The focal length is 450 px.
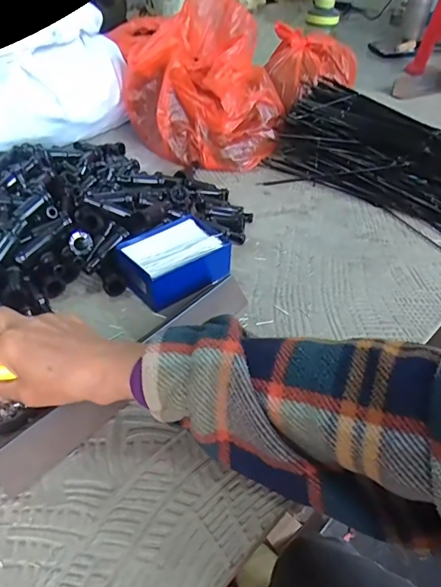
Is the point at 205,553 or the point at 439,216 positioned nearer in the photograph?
the point at 205,553

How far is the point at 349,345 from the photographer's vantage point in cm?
30.3

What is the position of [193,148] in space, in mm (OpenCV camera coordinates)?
(-44, -241, 742)

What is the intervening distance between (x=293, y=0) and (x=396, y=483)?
8.229 ft

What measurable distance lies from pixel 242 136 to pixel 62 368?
569 millimetres

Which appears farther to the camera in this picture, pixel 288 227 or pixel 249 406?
pixel 288 227

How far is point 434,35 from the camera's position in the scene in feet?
4.204

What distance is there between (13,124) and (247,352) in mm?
605

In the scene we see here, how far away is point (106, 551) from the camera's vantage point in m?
0.301

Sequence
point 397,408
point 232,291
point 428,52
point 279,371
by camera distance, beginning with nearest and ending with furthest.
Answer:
point 397,408, point 279,371, point 232,291, point 428,52

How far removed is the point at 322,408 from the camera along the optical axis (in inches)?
11.04

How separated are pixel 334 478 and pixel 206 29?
0.791 meters

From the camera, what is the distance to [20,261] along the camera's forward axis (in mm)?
480

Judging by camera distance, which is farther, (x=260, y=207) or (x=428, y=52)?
(x=428, y=52)

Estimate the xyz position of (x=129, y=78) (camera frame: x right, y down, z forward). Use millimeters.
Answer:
(-155, -367, 762)

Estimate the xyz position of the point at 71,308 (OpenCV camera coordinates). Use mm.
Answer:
(-161, 16, 484)

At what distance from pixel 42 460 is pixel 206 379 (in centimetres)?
15.1

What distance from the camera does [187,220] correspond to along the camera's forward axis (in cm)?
54.6

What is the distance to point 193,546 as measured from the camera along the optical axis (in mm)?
305

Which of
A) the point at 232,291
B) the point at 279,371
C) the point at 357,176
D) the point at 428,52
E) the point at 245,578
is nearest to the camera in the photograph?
the point at 279,371

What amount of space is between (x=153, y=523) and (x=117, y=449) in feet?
0.218

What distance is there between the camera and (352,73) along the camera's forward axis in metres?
0.902

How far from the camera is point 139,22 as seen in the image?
1.112 meters
